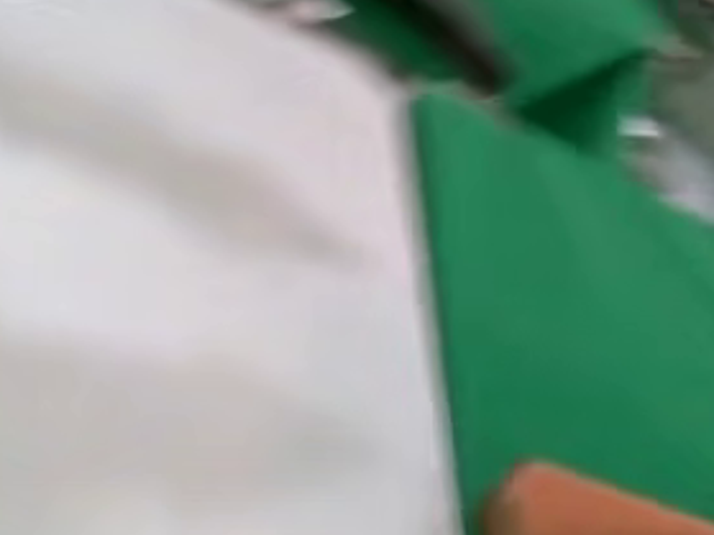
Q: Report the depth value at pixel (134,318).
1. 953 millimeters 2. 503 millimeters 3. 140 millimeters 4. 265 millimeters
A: 2
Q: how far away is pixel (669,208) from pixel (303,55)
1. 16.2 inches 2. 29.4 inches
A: 1
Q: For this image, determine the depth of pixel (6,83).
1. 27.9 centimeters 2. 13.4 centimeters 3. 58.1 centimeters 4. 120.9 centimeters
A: 3
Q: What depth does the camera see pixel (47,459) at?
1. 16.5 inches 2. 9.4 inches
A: 1
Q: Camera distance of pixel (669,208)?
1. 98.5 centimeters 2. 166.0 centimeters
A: 1
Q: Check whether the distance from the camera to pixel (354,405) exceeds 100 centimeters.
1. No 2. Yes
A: 1
